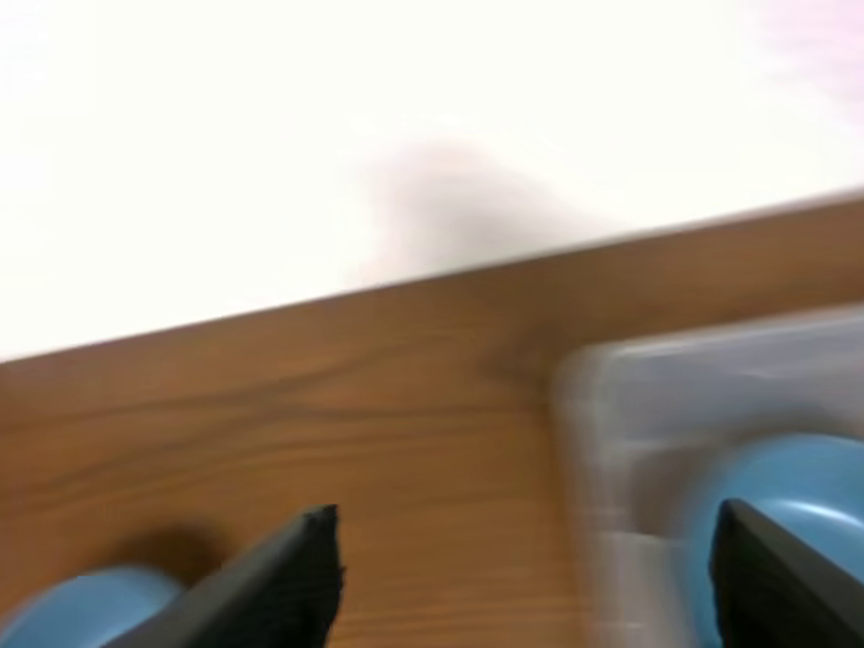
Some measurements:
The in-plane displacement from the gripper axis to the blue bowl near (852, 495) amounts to 21 cm to the right and 18 cm down.
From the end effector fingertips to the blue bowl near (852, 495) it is 35 cm.
